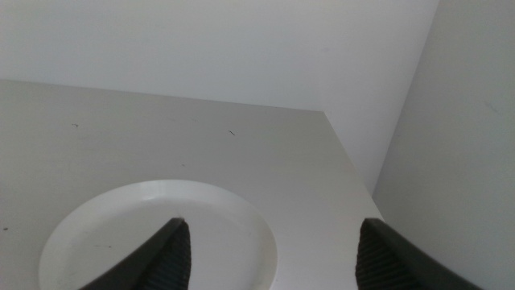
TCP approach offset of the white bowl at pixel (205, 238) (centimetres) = 18.9
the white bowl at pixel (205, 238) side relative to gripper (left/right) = left
